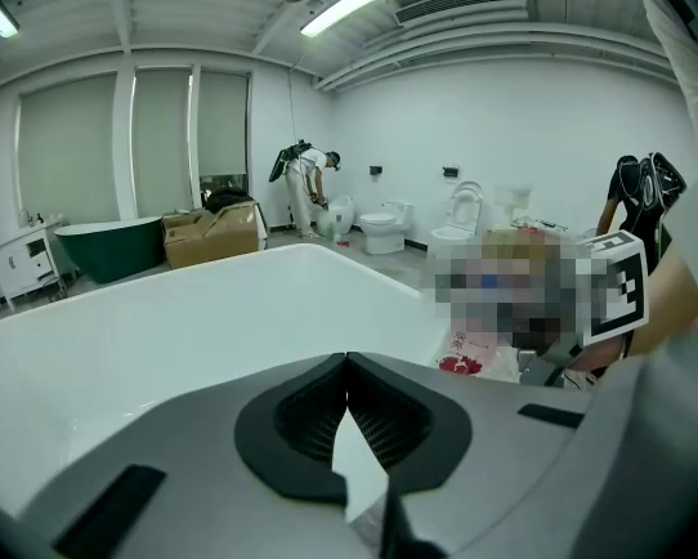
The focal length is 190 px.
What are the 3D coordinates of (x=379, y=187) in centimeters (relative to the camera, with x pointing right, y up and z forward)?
(46.0, 136.0, 267.1)

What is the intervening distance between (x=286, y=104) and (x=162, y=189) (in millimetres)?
2134

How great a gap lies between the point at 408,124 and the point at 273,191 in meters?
2.156

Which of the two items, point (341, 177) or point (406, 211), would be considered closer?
point (406, 211)

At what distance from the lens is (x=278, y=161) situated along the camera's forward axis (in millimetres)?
2133

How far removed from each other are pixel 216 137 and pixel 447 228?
3123 millimetres

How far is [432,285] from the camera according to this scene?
5.583 ft

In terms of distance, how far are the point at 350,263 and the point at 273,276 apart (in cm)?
30.5

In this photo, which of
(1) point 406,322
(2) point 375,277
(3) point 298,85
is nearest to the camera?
(1) point 406,322

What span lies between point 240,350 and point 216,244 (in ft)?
3.352

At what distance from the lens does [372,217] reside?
215.2cm

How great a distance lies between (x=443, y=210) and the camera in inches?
85.08

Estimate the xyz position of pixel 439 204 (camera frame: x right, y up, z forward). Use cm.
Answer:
(112.5, 90.9, 216.6)

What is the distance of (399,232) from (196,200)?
8.755 ft

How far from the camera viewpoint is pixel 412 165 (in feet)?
7.250

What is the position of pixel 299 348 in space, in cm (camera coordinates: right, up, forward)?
(-21.0, -29.9, 80.0)

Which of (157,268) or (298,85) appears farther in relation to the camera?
(298,85)

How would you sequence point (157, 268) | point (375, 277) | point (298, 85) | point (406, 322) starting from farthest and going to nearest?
point (298, 85)
point (157, 268)
point (375, 277)
point (406, 322)

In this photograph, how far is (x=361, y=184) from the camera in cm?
287.0

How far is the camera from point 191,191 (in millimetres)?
1885

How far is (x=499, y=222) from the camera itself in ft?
5.775

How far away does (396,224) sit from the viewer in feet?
7.242

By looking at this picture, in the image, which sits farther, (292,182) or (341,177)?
(341,177)
